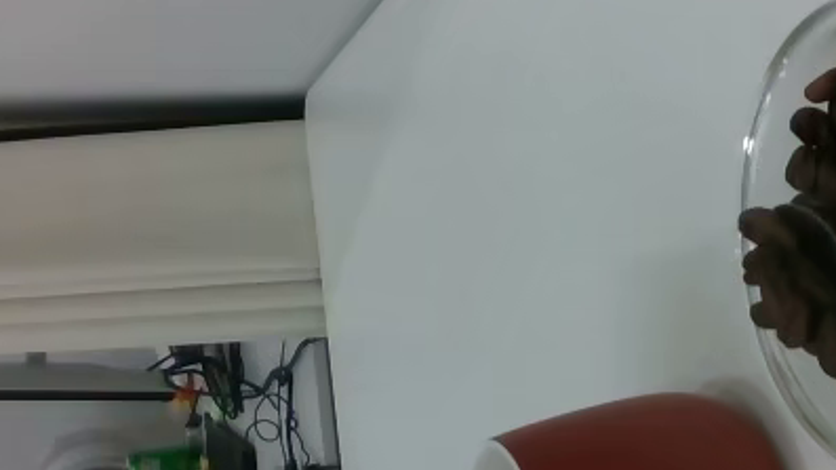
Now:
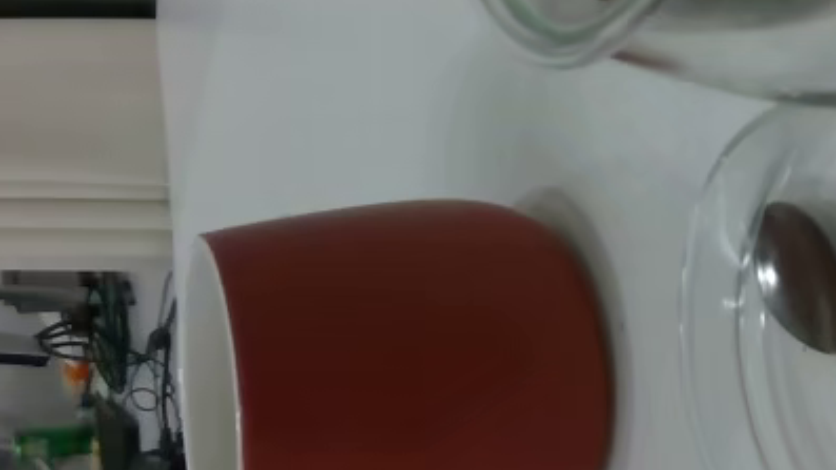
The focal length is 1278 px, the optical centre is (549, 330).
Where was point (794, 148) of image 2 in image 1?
out of view
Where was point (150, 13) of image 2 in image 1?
[298, 114]
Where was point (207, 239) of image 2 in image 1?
[499, 440]
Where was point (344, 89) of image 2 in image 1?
[527, 244]
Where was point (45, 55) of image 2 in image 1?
[210, 159]
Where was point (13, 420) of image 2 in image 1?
[122, 439]
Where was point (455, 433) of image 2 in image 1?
out of view
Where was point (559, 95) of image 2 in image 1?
[746, 311]
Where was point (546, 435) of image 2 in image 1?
out of view
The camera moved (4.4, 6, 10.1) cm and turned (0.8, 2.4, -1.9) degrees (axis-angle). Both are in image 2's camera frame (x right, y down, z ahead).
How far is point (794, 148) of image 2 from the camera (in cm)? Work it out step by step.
In image 1: out of view, so can't triangulate
Depth by eye: about 23.0 cm
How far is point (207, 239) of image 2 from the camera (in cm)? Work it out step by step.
In image 1: (499, 440)
Lens distortion: small
With the camera's turn undone = (499, 440) rotated by (-0.8, -2.4, 1.9) degrees = (441, 456)
Disparity in x = 441 - 207 = 234 px
Pixels from centre = 441 - 549 = -108 px
Depth = (focal length * move right - pixels from centre * move ahead) / disparity = (1278 * 4.4 - (-108) * 10.1) / 234 = (5623.2 - (-1090.8)) / 234 = 6714 / 234 = 28.7 cm
